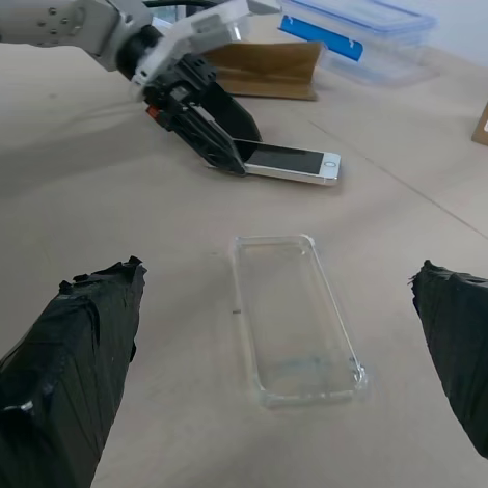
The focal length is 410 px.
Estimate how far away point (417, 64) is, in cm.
61.4
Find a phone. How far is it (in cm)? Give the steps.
Pixel: (299, 165)
Endpoints: (241, 156), (337, 170)
Span in the image = √((337 - 241)² + (170 - 156)²) = 97 px
Real span ≈ 8.3 cm
Depth = focal length · real span / span in the image = 410 · 8.3 / 97 = 35.1 cm
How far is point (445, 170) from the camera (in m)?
0.385
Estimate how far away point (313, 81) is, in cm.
53.5
